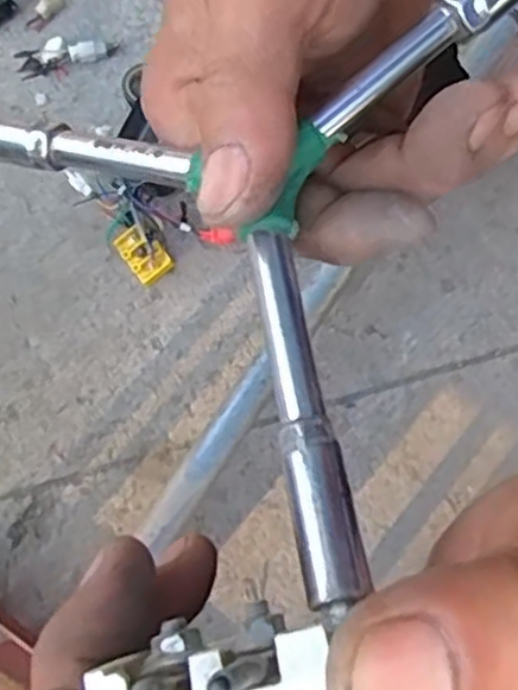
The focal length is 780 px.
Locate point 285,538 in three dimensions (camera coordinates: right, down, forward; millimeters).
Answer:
(24, 169, 702)

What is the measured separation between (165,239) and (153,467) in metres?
0.210

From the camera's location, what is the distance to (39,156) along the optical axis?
0.696 ft

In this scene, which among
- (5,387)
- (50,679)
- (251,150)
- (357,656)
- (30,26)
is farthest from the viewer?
(30,26)

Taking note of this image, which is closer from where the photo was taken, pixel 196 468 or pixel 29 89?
pixel 196 468

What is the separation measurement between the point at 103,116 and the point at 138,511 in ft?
1.296

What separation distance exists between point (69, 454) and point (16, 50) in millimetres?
429

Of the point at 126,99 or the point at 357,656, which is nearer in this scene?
the point at 357,656

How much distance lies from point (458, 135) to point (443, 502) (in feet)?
1.815

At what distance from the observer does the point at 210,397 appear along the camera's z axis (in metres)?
0.724

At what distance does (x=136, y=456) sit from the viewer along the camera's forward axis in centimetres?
71.8

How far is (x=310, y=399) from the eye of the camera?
15.8 cm

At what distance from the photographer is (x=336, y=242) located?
181 mm

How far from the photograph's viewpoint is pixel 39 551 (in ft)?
2.315

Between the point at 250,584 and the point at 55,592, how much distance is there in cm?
17.2

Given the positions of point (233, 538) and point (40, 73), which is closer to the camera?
point (233, 538)

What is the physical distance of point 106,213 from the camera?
73.7 cm

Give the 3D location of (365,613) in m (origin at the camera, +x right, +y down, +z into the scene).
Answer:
(0.015, 0.037, 0.111)

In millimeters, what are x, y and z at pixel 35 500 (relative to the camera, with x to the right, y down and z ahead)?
(-197, 136, 711)

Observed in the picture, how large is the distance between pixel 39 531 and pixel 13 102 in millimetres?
433

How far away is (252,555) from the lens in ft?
2.283

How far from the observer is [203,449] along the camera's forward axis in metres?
0.668

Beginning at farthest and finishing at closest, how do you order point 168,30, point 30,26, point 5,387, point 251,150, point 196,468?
point 30,26, point 5,387, point 196,468, point 168,30, point 251,150
